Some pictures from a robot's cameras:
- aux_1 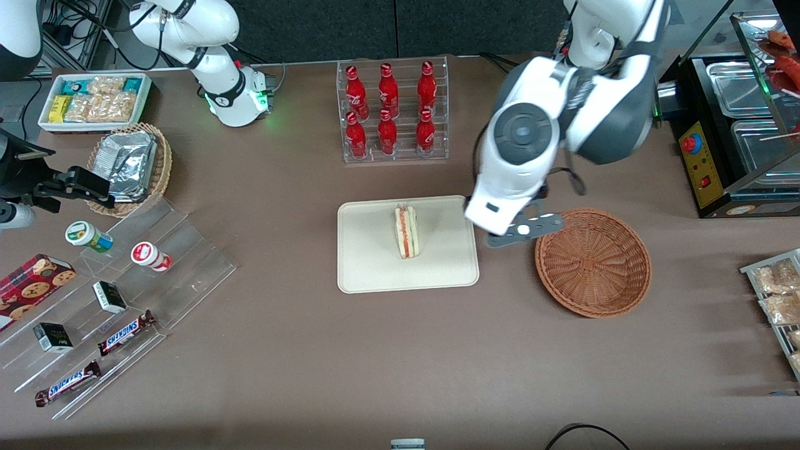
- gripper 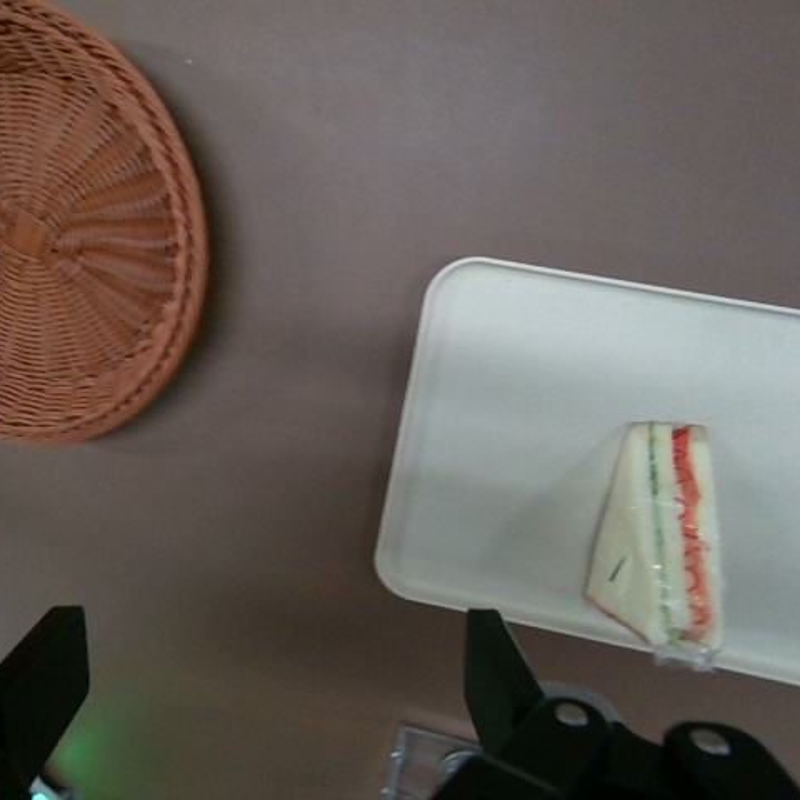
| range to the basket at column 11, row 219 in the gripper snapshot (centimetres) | 47 |
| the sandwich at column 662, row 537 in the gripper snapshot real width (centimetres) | 8 |
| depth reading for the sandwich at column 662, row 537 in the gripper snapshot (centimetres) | 40 |
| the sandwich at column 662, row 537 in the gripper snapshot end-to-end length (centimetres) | 15 |
